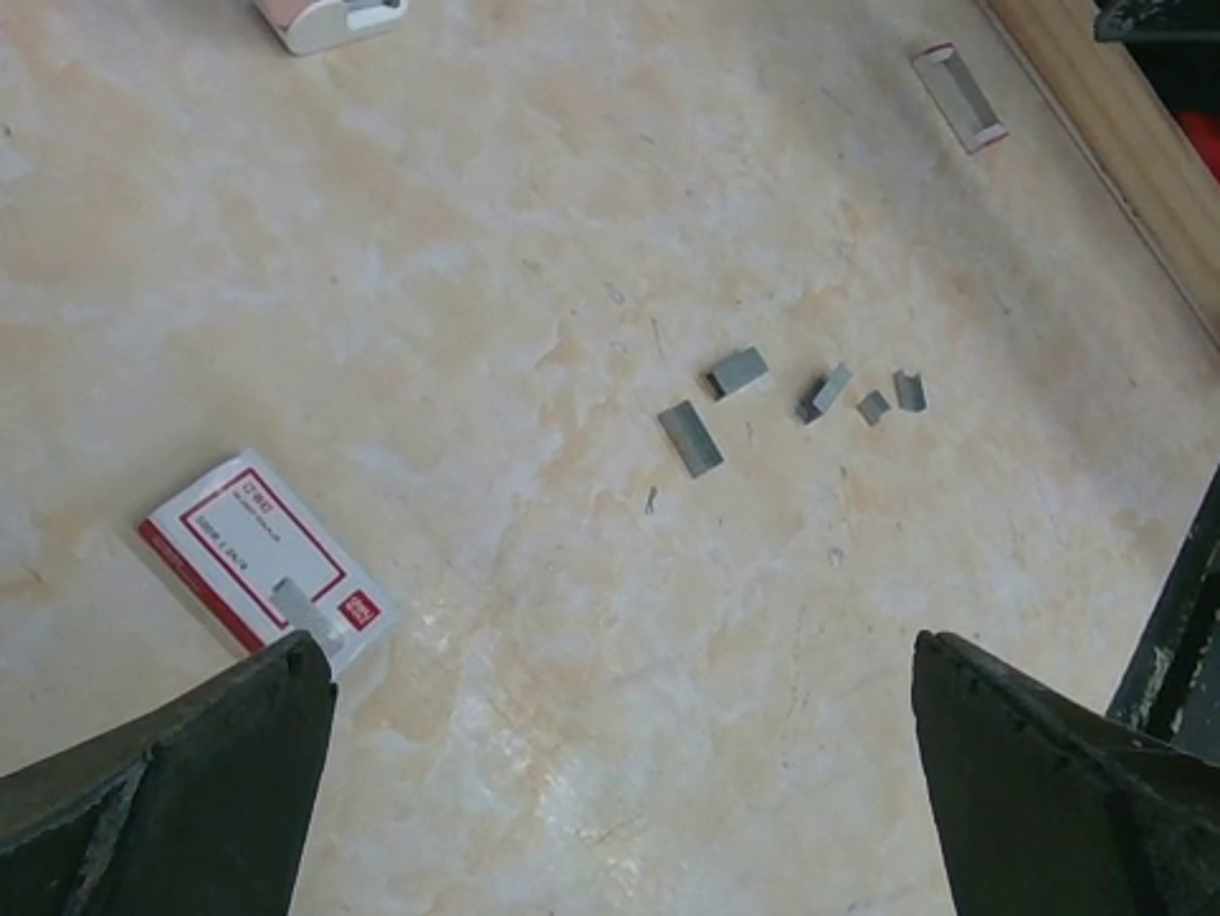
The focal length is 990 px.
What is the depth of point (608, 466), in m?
0.378
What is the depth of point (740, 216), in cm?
46.6
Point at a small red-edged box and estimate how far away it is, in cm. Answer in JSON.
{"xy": [241, 542], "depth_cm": 28.3}
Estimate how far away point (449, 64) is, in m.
0.398
